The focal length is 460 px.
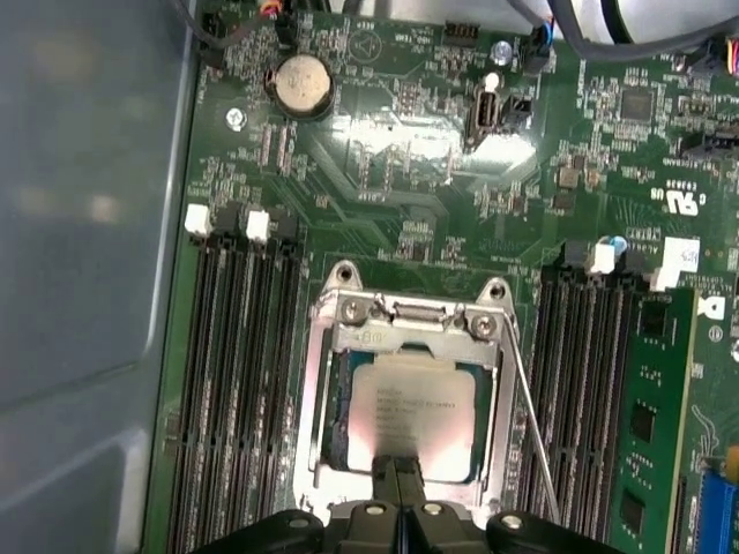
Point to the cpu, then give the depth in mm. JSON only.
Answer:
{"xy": [416, 417], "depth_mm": 159}

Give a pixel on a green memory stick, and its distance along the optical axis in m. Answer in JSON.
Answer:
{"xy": [652, 428], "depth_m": 0.144}

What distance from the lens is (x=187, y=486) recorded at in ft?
0.544

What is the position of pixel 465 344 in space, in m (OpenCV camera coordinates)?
(0.034, 0.022, 0.160)

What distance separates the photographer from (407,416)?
159 millimetres

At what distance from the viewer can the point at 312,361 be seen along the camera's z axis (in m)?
0.165

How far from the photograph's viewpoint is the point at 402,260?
168mm

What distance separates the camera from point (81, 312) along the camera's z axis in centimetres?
12.1

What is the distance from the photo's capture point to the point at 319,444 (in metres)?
0.162

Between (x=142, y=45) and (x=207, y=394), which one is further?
(x=207, y=394)

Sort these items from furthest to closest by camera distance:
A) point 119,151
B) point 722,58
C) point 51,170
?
1. point 722,58
2. point 119,151
3. point 51,170

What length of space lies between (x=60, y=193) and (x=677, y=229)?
0.644ft

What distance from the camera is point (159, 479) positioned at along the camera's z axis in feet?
0.545

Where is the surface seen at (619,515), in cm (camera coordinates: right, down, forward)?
(8.7, 8.0, 15.6)

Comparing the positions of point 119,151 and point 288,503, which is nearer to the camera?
point 119,151

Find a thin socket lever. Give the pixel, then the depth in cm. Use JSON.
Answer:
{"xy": [530, 407], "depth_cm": 16.4}

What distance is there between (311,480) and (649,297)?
13.4 centimetres

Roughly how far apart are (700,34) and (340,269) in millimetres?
151

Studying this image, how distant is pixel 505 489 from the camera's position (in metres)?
0.165

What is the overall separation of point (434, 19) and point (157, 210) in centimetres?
13.0
